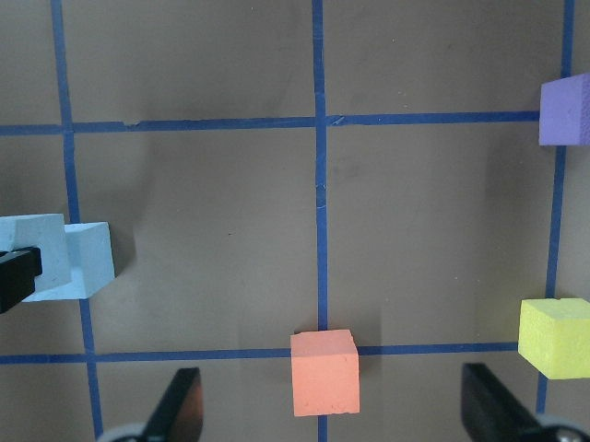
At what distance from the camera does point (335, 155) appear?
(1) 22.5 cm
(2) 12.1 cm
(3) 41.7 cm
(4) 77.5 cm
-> 3
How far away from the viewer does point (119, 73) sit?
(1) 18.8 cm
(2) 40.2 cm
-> 2
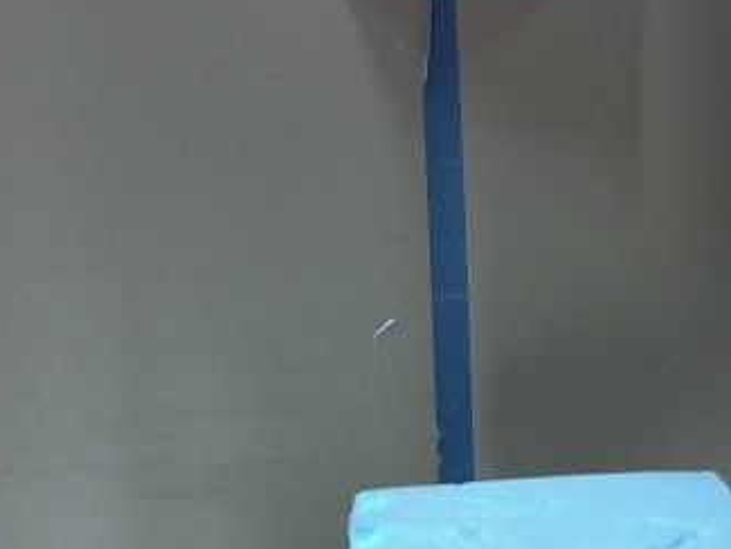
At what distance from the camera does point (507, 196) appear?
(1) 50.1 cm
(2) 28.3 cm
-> 2
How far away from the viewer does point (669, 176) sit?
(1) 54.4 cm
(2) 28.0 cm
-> 2
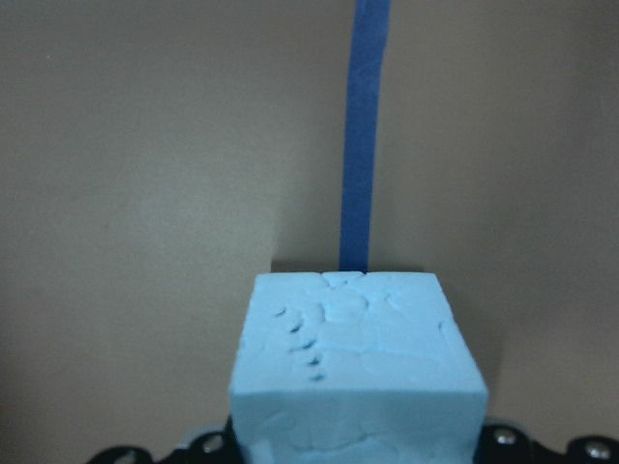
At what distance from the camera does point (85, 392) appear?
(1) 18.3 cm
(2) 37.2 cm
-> 1
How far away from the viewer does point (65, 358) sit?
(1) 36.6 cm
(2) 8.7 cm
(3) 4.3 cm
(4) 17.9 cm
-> 4
